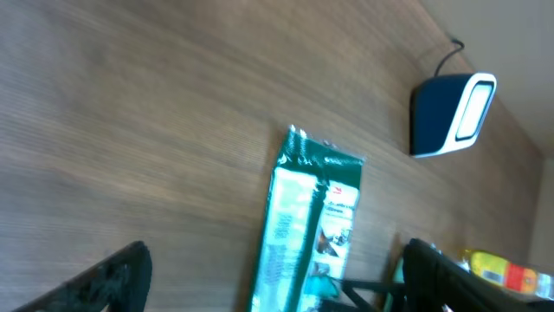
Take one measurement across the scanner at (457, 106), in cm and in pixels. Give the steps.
Actual size ≈ 10.7 cm
Edges: (413, 89), (485, 117)
Apparent size = √((485 - 413)² + (117 - 89)²) = 77 px
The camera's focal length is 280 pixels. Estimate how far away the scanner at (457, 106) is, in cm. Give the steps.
Depth = focal length × actual size / apparent size = 280 × 10.7 / 77 = 38.9 cm
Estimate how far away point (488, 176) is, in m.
0.605
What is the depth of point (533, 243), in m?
0.806
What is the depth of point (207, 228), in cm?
25.6
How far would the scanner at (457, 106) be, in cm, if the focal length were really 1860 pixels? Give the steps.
Depth = focal length × actual size / apparent size = 1860 × 10.7 / 77 = 258.5 cm
